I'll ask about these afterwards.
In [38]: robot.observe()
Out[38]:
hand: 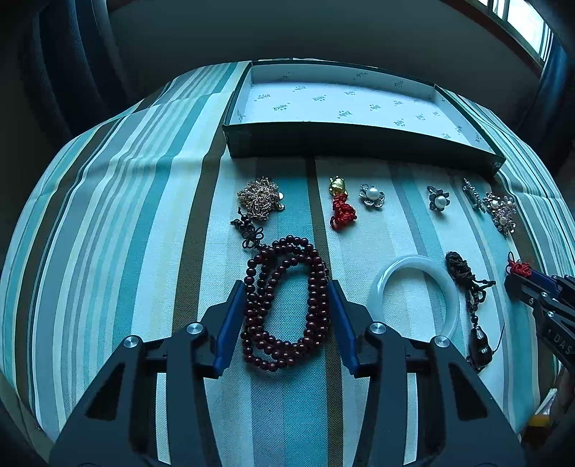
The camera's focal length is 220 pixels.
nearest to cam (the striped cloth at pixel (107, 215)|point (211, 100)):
striped cloth at pixel (107, 215)
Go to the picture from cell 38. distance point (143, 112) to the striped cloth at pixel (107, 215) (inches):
8.4
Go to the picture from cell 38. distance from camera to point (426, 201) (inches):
6.5
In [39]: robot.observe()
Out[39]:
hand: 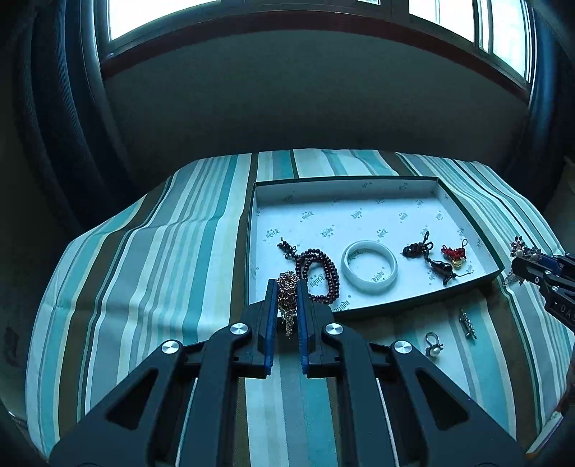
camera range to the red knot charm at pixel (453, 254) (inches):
9.4
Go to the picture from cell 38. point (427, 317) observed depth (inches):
4.6
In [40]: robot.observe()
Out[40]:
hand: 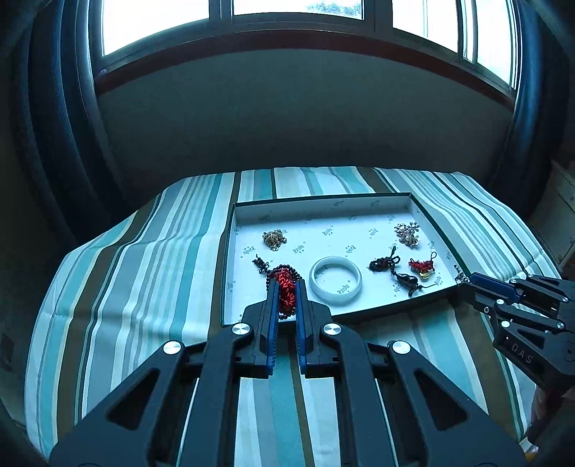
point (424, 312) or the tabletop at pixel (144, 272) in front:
point (424, 312)
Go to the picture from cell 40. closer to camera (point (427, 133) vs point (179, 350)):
point (179, 350)
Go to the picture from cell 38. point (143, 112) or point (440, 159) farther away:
point (143, 112)
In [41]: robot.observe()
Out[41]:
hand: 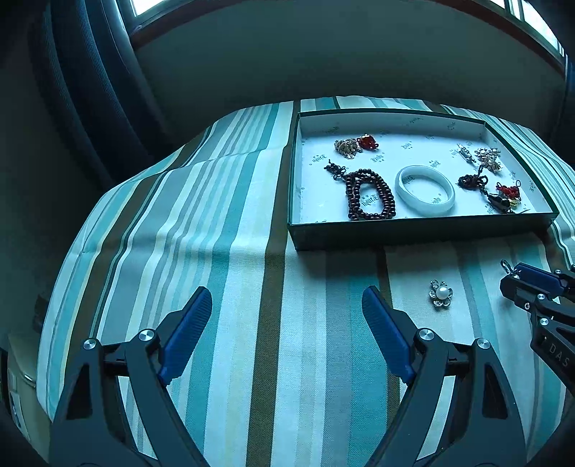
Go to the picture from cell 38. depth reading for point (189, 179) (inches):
6.9
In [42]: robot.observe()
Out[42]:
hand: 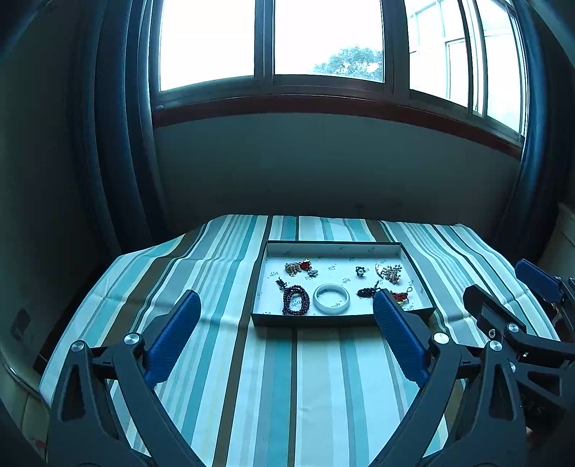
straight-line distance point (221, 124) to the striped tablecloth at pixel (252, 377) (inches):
32.7
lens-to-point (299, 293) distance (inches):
16.1
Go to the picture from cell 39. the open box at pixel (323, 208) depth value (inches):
13.0
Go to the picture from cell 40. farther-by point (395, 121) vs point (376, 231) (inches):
13.7
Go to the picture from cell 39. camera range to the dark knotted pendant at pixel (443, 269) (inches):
8.8
